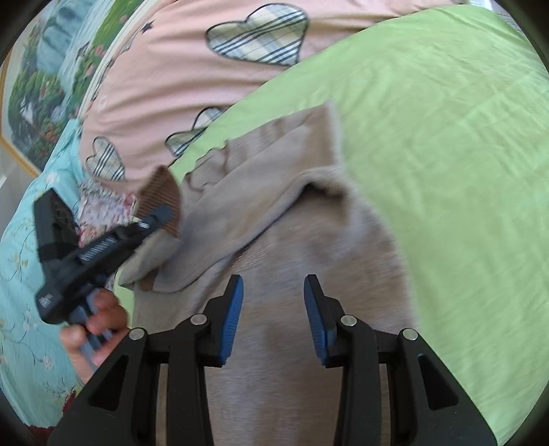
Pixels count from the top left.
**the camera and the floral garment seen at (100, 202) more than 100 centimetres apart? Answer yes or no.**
no

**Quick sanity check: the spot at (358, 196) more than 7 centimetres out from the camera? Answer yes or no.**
yes

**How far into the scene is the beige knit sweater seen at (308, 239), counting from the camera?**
17.4 centimetres

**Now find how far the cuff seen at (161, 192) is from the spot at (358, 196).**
19.2 centimetres

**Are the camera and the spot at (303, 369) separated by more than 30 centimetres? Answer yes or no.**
no

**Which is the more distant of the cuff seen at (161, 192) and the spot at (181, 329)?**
the cuff seen at (161, 192)

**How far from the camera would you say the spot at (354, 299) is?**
13.0 centimetres

